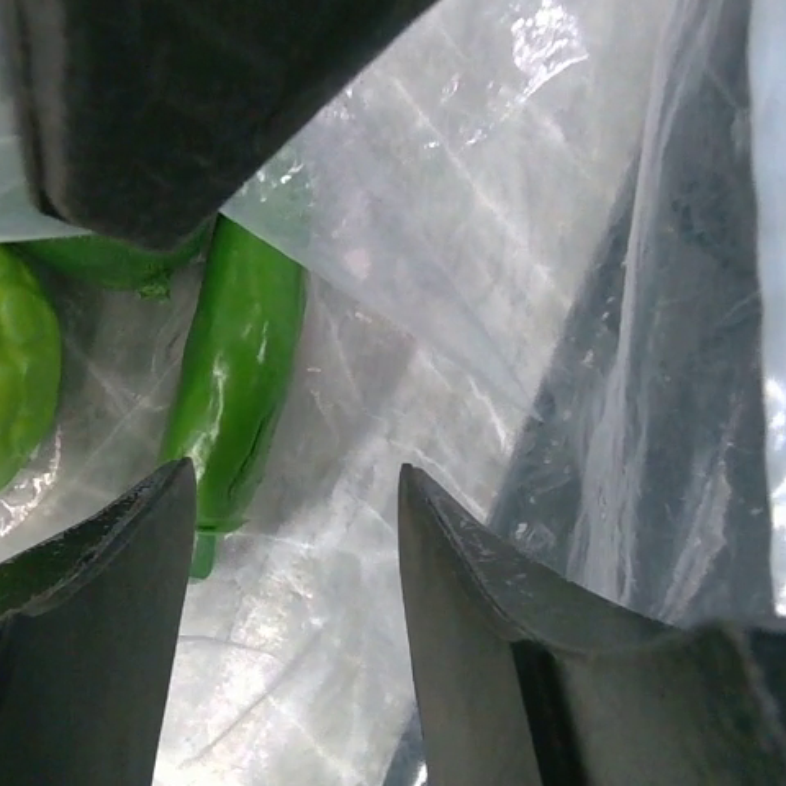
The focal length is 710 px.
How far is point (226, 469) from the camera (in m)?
0.179
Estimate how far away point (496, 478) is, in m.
0.227
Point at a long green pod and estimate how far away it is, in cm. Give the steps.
Location: (239, 369)
Edge pixels: (196, 528), (267, 244)
Apparent span = sqrt((267 - 196)^2 + (528 - 244)^2) = 293 px
True span ≈ 7.5 cm
Depth = focal length * true span / apparent span = 710 * 7.5 / 293 = 18.2 cm
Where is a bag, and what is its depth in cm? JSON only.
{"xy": [485, 213], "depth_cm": 22.6}
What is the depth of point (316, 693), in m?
0.209
